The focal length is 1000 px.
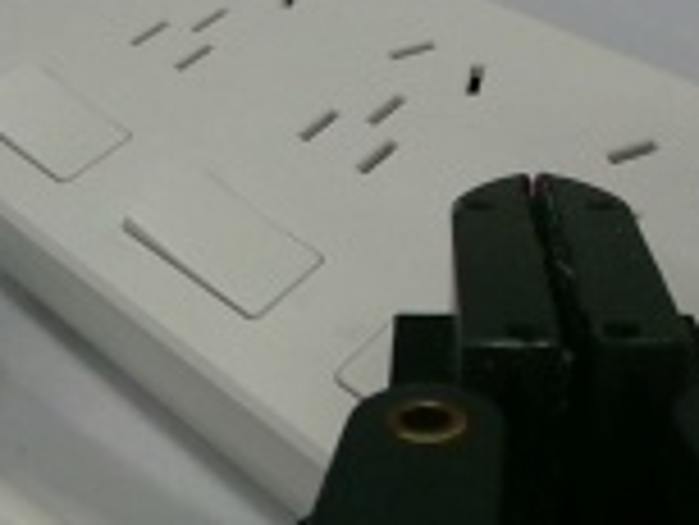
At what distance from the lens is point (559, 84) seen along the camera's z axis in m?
0.16

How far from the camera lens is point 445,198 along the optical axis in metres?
0.14

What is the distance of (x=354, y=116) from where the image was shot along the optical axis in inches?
6.21

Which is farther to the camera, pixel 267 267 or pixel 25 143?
pixel 25 143

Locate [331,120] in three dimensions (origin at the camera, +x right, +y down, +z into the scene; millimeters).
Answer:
(-3, -23, 158)

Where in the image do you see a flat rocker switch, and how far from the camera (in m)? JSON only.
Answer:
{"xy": [221, 239], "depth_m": 0.143}

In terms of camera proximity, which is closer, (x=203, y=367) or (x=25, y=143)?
(x=203, y=367)

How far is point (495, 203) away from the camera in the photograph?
0.10 meters

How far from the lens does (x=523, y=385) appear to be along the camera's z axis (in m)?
0.08

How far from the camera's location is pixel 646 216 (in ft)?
0.44

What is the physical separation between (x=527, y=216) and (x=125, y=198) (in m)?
0.08

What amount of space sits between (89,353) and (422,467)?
0.11 meters

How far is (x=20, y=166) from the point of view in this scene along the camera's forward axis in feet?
0.53

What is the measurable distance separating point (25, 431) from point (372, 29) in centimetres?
8.6

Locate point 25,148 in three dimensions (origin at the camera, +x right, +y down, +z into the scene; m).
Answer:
(-0.051, -0.018, 0.162)

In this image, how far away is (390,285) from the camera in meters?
0.13

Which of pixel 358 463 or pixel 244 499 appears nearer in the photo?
pixel 358 463
